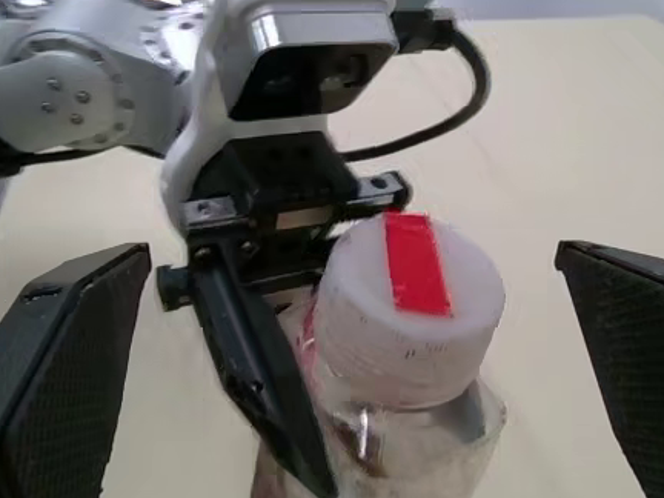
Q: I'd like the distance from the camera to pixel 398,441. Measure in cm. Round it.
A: 14 cm
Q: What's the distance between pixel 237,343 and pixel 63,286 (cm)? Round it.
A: 9 cm
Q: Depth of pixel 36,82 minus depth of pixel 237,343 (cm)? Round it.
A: 7 cm
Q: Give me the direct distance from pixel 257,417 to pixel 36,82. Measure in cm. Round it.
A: 17 cm
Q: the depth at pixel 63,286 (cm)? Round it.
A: 8 cm
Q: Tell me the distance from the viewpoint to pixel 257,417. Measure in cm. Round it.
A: 16 cm
